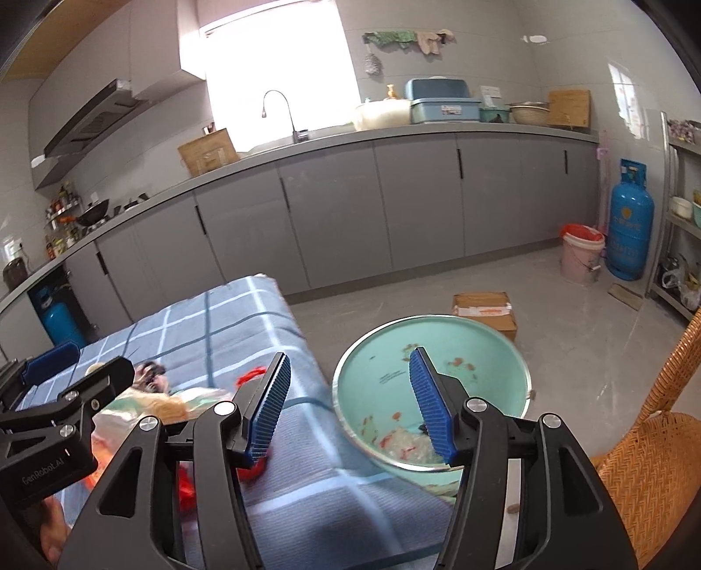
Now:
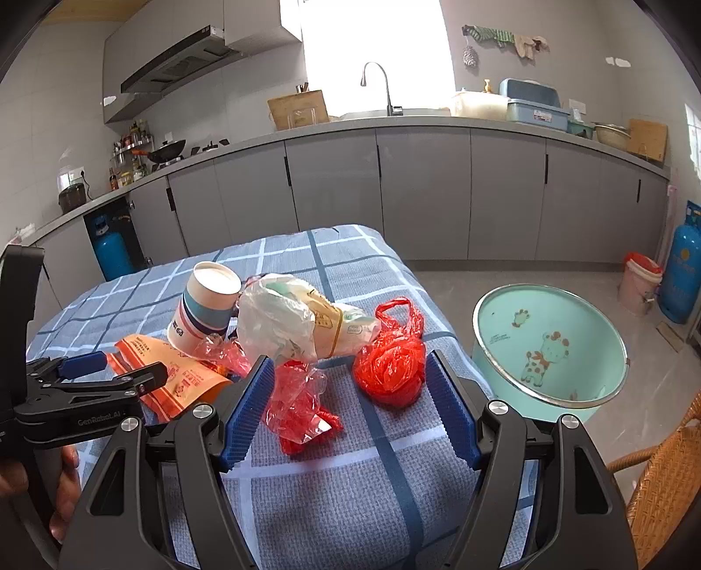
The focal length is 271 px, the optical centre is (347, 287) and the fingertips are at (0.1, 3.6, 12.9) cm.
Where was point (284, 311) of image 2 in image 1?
[113, 428]
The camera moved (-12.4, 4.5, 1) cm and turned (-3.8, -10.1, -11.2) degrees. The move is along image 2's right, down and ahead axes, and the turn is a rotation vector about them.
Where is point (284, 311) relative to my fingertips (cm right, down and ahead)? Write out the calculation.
Same point in image 1: (113, 428)
Lens distortion: too large to triangulate
Depth by eye ≈ 14.9 cm
Right of the camera = (x − centre x) × depth ÷ focal length = (284 − 347) × 14.9 ÷ 271 = -3.5 cm
Down from the camera = (y − centre y) × depth ÷ focal length = (311 − 287) × 14.9 ÷ 271 = 1.3 cm
Offset = (right, down, depth) − fingertips = (-3.5, 1.3, 14.9) − (0.1, 3.6, 12.9) = (-3.6, -2.3, 2.0) cm
Would the fingertips close on that exact spot? no
